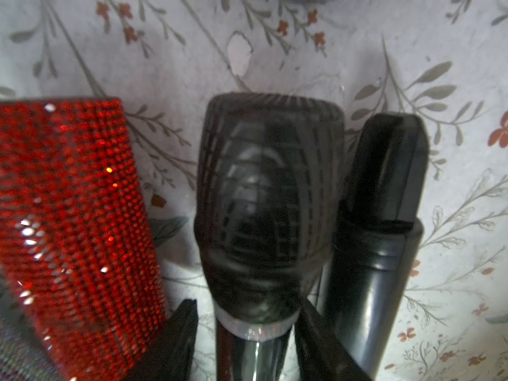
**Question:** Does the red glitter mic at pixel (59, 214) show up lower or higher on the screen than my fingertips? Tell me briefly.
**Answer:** In the picture, the red glitter mic at pixel (59, 214) appears higher than the fingertips.

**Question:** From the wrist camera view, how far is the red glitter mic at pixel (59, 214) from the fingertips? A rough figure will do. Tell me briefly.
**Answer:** The red glitter mic at pixel (59, 214) sits 0.08 m from the gripper's fingertips.

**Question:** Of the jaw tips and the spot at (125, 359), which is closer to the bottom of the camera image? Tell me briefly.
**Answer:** The spot at (125, 359) is closer to the bottom edge than the jaw tips.

